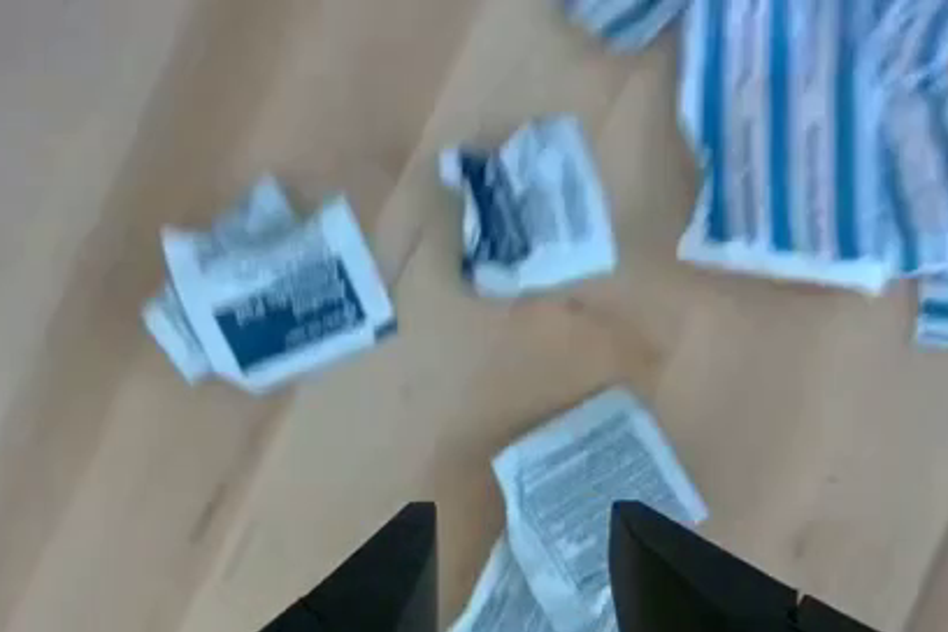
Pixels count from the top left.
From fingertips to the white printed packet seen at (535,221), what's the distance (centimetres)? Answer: 12.0 cm
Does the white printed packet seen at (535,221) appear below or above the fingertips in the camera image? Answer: above
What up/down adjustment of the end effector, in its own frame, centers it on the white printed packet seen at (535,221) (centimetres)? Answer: up by 3.3 cm
